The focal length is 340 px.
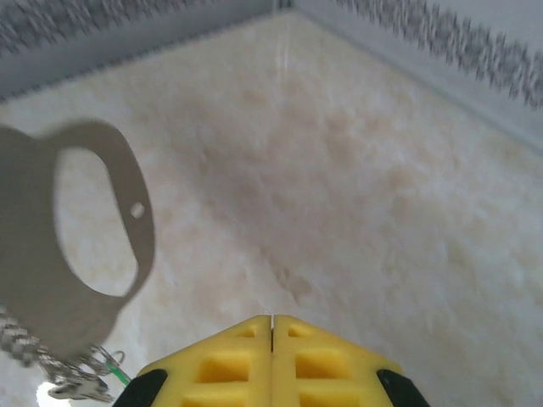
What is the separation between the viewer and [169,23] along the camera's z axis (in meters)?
0.68

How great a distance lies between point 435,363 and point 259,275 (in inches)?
7.66

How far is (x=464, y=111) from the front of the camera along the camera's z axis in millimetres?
557

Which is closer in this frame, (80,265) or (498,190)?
(80,265)

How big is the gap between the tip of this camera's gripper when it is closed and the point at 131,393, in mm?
44

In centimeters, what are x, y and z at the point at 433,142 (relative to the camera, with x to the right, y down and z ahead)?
(24.9, -10.0, 50.9)

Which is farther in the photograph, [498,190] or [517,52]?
[517,52]

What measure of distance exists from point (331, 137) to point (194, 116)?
0.706 ft

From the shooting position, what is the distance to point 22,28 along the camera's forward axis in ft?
1.76

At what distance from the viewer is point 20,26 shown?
0.53m

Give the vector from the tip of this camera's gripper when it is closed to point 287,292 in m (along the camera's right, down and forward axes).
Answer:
(0.016, 0.056, 0.266)

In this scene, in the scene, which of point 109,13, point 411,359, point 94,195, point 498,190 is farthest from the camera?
point 109,13

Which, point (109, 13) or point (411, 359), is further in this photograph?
point (109, 13)

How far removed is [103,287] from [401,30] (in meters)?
0.65

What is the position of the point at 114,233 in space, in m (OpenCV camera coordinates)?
(-0.185, 0.031, 0.392)

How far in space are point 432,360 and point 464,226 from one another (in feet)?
0.59

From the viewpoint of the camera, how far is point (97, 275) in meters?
0.36

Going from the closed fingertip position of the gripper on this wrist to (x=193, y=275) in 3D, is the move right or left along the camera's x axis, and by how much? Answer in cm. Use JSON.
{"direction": "left", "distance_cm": 8.7}

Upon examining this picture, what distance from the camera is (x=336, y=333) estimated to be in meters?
0.34

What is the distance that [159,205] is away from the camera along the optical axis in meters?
0.42

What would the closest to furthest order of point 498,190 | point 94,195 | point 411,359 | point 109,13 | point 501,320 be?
point 411,359, point 501,320, point 94,195, point 498,190, point 109,13

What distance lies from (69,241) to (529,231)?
0.56 m

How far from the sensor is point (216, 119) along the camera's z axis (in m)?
0.52

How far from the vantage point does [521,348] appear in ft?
1.09

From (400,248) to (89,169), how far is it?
417 mm

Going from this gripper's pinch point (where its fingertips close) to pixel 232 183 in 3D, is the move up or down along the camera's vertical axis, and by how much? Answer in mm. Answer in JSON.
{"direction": "up", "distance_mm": 67}

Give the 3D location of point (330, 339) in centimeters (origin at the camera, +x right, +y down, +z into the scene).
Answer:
(1.3, 3.0, 7.6)
